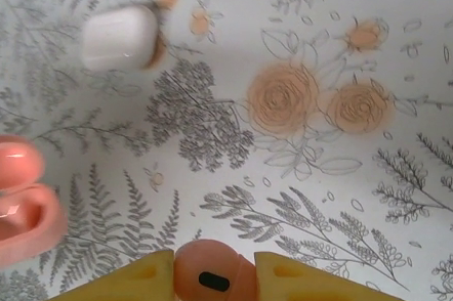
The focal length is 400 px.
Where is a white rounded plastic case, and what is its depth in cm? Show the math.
Location: (120, 39)
Edges: (119, 8), (121, 70)
Apparent span = √((121 - 119)² + (70 - 8)²) = 62 px
Real span ≈ 4.3 cm
Depth = focal length × real span / apparent span = 400 × 4.3 / 62 = 27.7 cm
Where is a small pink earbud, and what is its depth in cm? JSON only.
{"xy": [209, 276], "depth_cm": 8.2}
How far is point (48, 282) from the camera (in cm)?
27.6
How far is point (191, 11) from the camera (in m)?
0.27
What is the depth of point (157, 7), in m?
0.28
